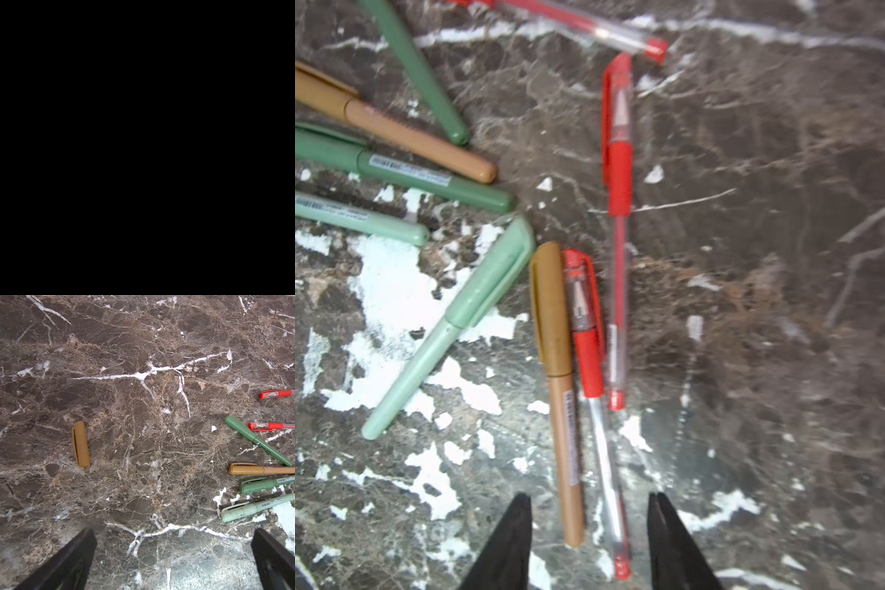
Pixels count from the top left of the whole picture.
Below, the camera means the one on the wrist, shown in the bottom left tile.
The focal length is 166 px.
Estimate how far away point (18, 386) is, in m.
0.23
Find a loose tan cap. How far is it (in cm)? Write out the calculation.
Pixel: (80, 443)
Edges: (77, 421), (83, 467)
Span in pixels = sqrt((83 - 77)^2 + (467 - 421)^2) = 46 px
Actual span ≈ 5.9 cm
Depth = focal length * actual span / span in pixels = 166 * 5.9 / 46 = 21.3 cm
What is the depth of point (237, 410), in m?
0.29
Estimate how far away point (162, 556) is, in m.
0.22
